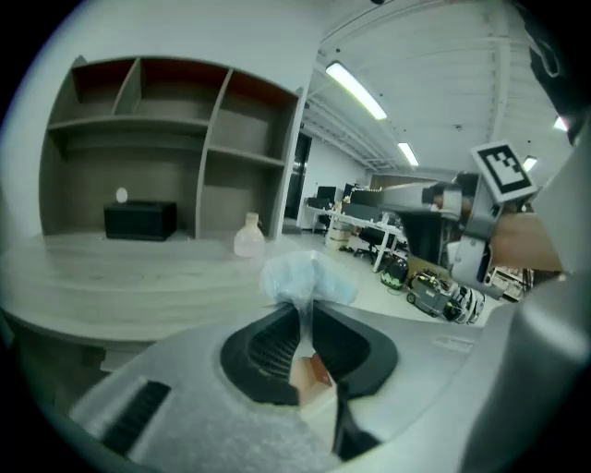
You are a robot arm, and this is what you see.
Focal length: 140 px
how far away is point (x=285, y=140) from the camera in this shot 0.44m.
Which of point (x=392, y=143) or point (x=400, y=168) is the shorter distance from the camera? Point (x=392, y=143).
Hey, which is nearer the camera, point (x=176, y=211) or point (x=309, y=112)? Point (x=176, y=211).
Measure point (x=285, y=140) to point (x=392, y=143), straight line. 3.89m.
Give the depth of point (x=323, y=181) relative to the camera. 3.81m.
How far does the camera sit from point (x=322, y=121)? 2.71m.
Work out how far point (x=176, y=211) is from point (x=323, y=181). 3.91m.
